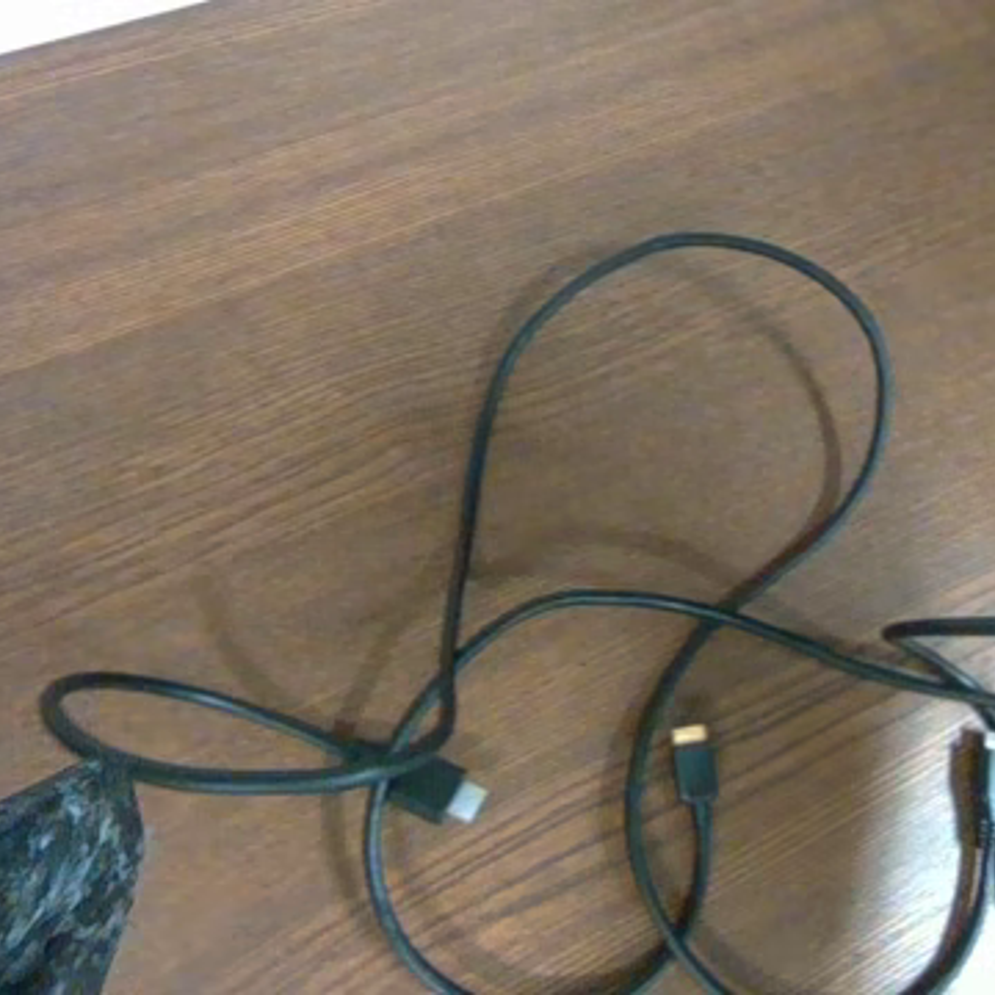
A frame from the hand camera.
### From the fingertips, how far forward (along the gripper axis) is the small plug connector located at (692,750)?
18.6 cm

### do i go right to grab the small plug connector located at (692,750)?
yes

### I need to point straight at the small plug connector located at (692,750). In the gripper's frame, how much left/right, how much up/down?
right: 3.9 cm and down: 15.7 cm

